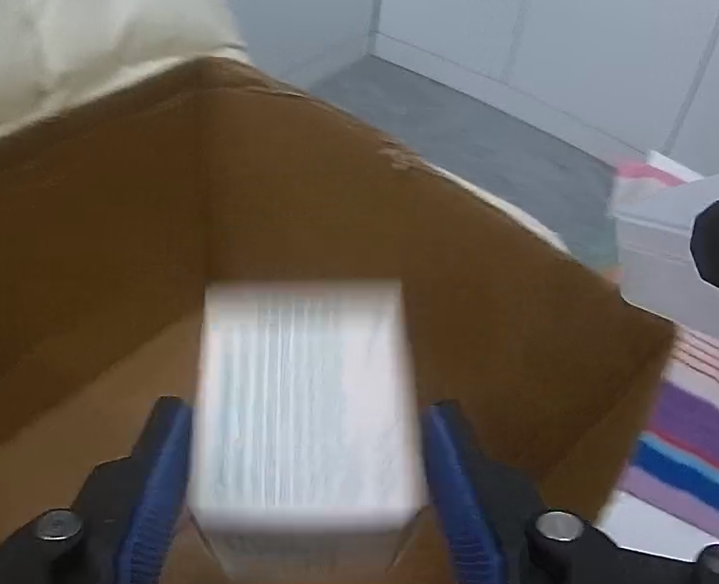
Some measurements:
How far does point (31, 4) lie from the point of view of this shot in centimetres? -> 36.5 cm.
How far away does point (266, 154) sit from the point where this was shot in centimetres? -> 33.1 cm.
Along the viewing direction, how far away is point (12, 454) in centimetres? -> 34.6 cm.
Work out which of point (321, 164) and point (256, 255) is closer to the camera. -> Point (321, 164).
